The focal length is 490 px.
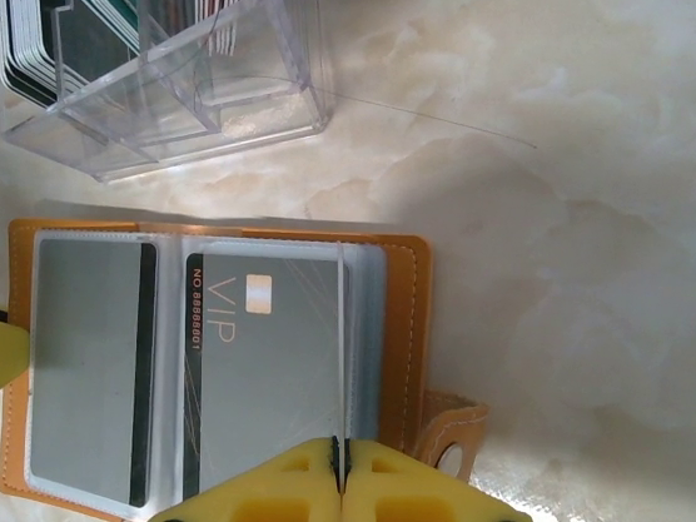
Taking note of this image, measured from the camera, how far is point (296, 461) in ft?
0.262

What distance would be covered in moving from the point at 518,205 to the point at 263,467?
8.7 cm

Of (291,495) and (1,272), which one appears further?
(1,272)

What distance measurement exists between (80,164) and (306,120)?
3.61 inches

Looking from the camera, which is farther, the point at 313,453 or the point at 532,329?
the point at 532,329

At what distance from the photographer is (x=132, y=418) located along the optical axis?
0.157 metres

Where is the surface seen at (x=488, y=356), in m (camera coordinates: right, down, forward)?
(0.036, 0.025, 0.127)

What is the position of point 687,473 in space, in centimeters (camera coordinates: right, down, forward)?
(7.7, 4.8, 11.0)

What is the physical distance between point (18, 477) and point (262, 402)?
109 millimetres

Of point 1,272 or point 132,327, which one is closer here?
point 132,327

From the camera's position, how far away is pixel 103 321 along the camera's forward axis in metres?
0.162

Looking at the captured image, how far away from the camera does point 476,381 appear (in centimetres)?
12.8

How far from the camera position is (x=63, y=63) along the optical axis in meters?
0.116

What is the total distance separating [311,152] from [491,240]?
0.192ft

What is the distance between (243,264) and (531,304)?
80mm

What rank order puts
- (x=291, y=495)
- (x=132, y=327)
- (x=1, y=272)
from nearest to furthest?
(x=291, y=495), (x=132, y=327), (x=1, y=272)

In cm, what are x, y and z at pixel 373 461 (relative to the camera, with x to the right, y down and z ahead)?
(0.4, 3.3, 8.0)

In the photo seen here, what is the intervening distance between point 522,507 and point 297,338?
0.241 feet

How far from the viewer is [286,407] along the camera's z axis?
14.1 cm

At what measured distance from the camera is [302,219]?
0.487 feet

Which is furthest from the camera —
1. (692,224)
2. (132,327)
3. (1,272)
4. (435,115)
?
(1,272)

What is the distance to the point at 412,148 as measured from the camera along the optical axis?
0.444 feet

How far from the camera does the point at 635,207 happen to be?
0.376ft
